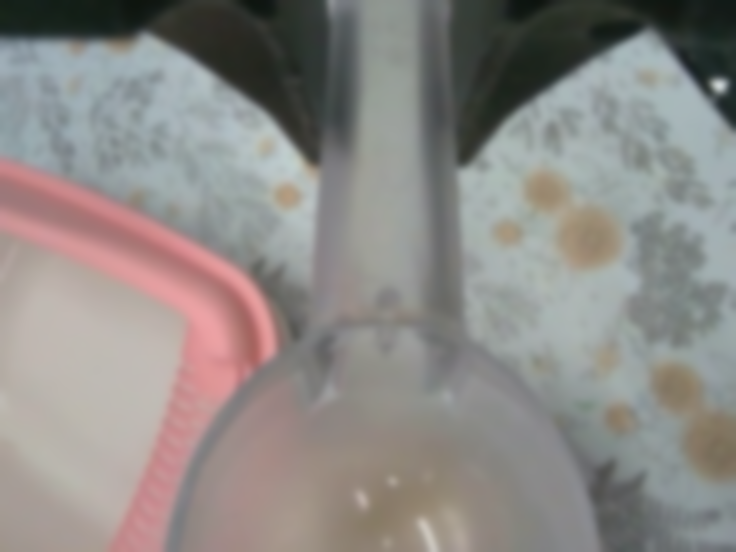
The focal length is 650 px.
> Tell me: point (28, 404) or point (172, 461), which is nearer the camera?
Point (172, 461)
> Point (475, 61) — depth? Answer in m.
0.086 m
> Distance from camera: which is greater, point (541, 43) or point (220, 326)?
Point (220, 326)
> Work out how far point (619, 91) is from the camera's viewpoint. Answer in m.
0.419 m
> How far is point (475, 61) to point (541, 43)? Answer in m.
0.011 m
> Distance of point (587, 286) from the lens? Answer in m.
0.421 m
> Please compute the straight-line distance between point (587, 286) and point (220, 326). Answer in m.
0.235 m
